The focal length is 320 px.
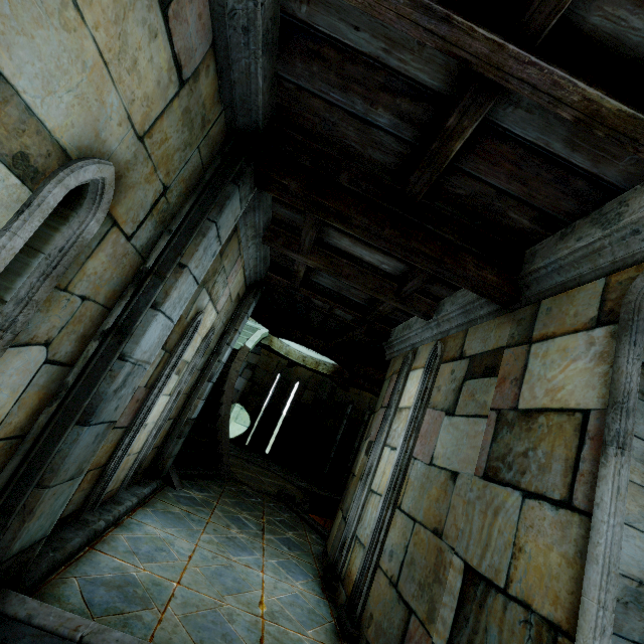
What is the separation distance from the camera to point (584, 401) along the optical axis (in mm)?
2201

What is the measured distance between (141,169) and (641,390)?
3.27 meters

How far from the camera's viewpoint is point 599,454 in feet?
6.43

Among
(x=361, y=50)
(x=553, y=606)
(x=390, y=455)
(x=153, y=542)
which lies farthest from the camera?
(x=390, y=455)

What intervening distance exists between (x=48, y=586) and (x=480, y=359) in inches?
173

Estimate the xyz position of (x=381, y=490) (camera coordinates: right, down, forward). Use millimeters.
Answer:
(824, 2321, 4434)

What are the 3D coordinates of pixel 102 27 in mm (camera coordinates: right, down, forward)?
(-905, -1211, 1325)

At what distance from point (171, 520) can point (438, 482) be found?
3701 mm

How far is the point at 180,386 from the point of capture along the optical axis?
15.5 feet

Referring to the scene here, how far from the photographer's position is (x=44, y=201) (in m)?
1.37

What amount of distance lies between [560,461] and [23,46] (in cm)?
340

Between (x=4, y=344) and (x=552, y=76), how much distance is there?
3.11 m

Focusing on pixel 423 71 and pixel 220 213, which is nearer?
pixel 423 71

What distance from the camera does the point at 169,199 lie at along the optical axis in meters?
2.36

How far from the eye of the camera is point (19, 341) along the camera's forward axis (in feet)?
5.38

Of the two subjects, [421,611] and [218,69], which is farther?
[421,611]

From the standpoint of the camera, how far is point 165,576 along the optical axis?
3.30m

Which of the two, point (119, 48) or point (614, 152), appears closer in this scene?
point (119, 48)

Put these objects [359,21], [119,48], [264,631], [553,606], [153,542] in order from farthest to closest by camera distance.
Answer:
[153,542]
[264,631]
[359,21]
[553,606]
[119,48]

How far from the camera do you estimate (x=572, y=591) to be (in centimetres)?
178

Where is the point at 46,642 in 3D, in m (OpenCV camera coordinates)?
(-1.74, 2.03, 2.04)

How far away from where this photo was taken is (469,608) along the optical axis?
91.8 inches

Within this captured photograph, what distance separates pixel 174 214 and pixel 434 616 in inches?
151
